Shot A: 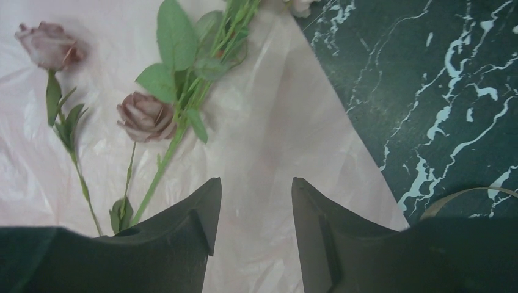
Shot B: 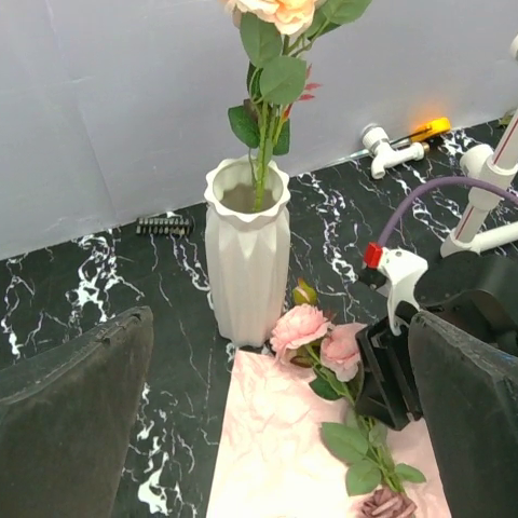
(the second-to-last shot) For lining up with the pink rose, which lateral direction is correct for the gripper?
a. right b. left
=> b.
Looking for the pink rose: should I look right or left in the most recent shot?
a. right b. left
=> a.
